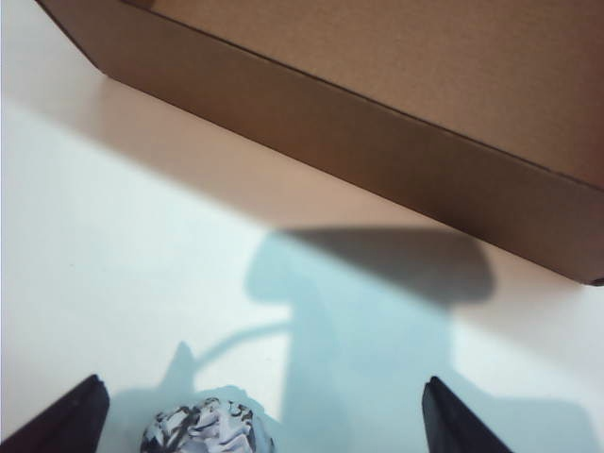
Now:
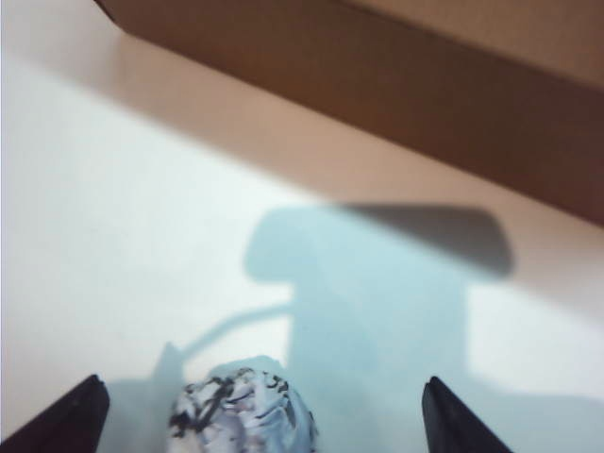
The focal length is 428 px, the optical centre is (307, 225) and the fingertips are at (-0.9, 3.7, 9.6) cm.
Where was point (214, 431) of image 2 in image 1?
out of view
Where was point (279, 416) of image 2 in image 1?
[241, 443]
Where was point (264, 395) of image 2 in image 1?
[228, 423]
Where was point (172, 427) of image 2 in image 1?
[143, 452]
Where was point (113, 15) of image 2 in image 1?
[97, 63]
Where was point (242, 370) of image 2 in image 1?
[208, 400]
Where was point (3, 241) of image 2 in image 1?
out of view
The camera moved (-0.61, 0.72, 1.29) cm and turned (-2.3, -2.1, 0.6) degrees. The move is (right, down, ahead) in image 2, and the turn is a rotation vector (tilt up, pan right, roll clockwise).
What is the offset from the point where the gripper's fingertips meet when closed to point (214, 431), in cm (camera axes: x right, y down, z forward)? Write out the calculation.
Same point in image 1: out of view, so can't triangulate
Depth: about 10.8 cm
Right of the camera = (x - centre x) * depth / focal length = (214 - 307) * 10.8 / 428 = -2.3 cm
Down from the camera = (y - centre y) * depth / focal length = (431 - 225) * 10.8 / 428 = 5.2 cm
From the fingertips = (right, down, depth) - fingertips = (-2.3, 5.2, 10.8) - (-0.9, 3.7, 9.6) = (-1.4, 1.5, 1.2) cm
Between the fingers? no
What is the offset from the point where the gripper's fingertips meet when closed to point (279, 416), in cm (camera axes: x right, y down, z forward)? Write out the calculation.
Same point in image 1: (241, 443)
Lens distortion: small
Without the rotation = (241, 443) rotated by (2.3, 2.1, -0.6) degrees = (260, 421)
Parallax in x = 260 - 279 = -19 px
Pixels from centre = 260 - 307 = -47 px
Depth = (focal length * move right - pixels from centre * move ahead) / parallax = (428 * (-0.61) - (-47) * 1.29) / (-19) = (-261.08 - (-60.63)) / (-19) = -200.45 / (-19) = 10.5 cm
Right of the camera = (x - centre x) * depth / focal length = (279 - 307) * 10.5 / 428 = -0.7 cm
Down from the camera = (y - centre y) * depth / focal length = (416 - 225) * 10.5 / 428 = 4.7 cm
From the fingertips = (right, down, depth) - fingertips = (-0.7, 4.7, 10.5) - (-0.9, 3.7, 9.6) = (0.2, 1.0, 0.9) cm
Between the fingers? maybe
